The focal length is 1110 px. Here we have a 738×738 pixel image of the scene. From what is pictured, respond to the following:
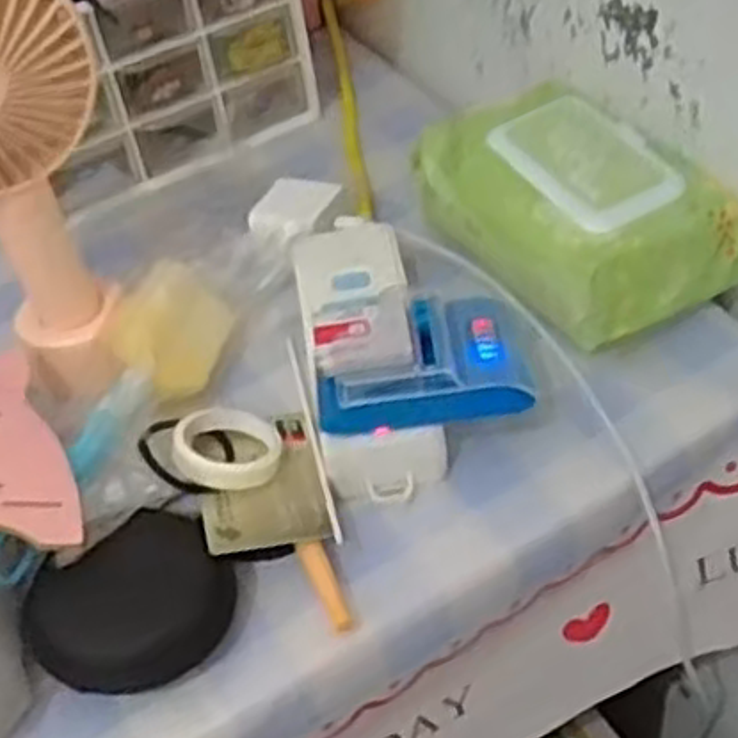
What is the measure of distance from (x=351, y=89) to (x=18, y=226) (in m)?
0.278

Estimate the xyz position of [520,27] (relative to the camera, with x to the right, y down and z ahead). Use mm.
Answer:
(85, -192, 633)

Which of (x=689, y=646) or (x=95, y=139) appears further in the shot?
(x=95, y=139)

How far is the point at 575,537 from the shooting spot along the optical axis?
47.9cm

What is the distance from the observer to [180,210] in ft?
2.169

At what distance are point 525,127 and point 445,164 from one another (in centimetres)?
4.4

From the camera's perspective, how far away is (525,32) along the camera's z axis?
2.073 ft

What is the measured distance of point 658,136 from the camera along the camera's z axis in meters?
0.557

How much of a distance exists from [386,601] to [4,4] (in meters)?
0.275

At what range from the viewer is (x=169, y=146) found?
676 mm

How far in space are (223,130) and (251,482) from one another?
11.36 inches

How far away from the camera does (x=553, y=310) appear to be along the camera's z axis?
1.695 feet

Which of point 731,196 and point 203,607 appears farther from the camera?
point 731,196

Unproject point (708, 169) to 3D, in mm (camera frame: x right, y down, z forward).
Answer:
(166, -97, 540)

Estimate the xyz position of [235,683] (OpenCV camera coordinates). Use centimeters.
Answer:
(-5.2, 12.2, 43.0)

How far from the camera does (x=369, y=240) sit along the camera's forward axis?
0.565m

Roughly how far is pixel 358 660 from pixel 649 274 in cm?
21.6

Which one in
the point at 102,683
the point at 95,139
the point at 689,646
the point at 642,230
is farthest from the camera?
the point at 95,139

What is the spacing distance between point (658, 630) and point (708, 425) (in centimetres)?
11.6

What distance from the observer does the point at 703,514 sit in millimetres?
525

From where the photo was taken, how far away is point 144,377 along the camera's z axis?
512 mm

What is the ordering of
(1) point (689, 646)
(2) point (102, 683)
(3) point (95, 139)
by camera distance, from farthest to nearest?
(3) point (95, 139) > (1) point (689, 646) > (2) point (102, 683)

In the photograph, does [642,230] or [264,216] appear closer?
[642,230]
